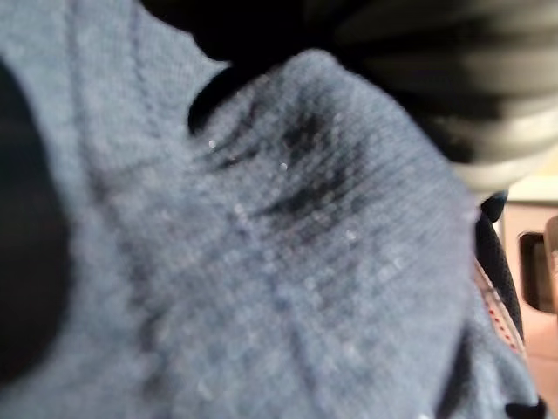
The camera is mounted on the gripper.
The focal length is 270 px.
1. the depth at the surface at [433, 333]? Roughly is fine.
approx. 75 mm
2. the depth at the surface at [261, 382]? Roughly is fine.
approx. 66 mm
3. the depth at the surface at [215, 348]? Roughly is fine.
approx. 68 mm
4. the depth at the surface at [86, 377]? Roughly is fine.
approx. 61 mm
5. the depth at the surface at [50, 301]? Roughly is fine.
approx. 64 mm
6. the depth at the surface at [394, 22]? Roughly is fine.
approx. 60 mm
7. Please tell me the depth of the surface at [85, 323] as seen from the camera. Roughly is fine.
approx. 65 mm
